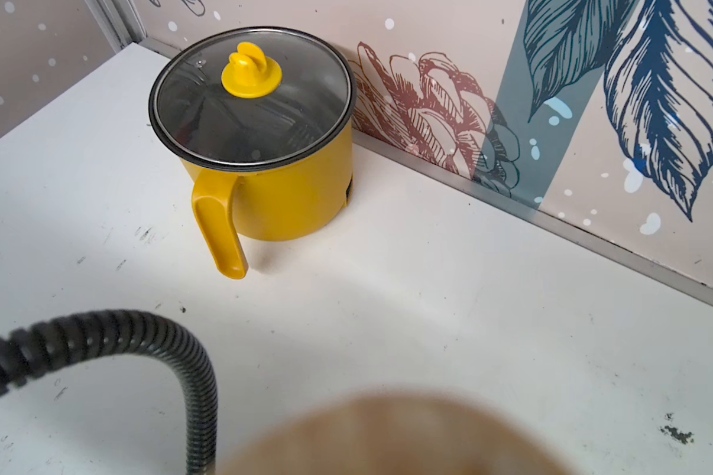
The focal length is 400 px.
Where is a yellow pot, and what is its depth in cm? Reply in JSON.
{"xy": [253, 129], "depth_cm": 32.4}
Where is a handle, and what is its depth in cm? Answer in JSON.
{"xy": [214, 188], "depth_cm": 30.5}
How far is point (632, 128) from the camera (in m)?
0.37
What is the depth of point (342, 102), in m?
0.35
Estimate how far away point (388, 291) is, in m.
0.40
